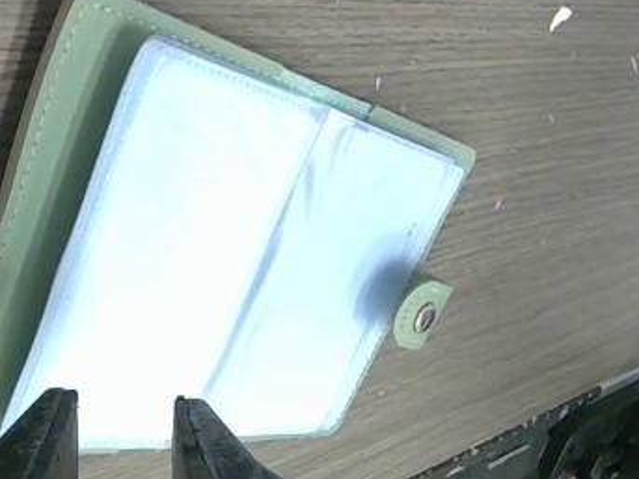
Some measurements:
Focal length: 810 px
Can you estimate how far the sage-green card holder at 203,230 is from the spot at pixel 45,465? 3.8 inches
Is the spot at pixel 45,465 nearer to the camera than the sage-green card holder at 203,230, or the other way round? The spot at pixel 45,465
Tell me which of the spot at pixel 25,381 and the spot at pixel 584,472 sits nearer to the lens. The spot at pixel 25,381
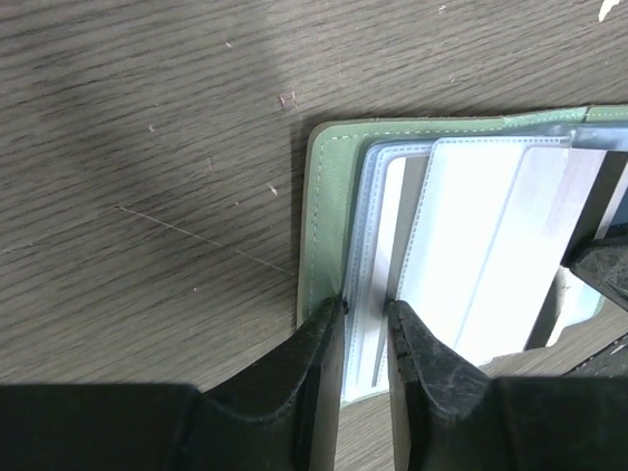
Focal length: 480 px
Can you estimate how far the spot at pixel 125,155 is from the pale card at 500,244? 4.6 inches
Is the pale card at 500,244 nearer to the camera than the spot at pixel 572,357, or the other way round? The pale card at 500,244
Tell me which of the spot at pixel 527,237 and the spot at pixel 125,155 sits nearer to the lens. The spot at pixel 125,155
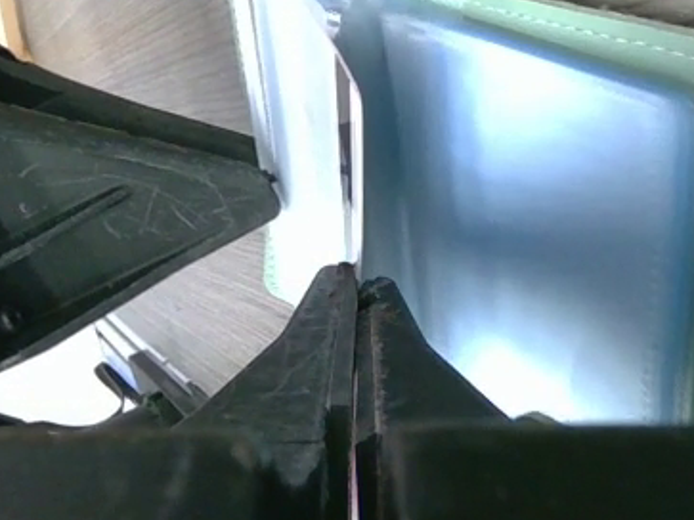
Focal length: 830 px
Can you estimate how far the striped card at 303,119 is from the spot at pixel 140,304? 14.4 inches
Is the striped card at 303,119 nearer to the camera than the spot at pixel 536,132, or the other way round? The spot at pixel 536,132
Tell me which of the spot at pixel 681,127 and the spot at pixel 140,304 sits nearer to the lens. The spot at pixel 681,127
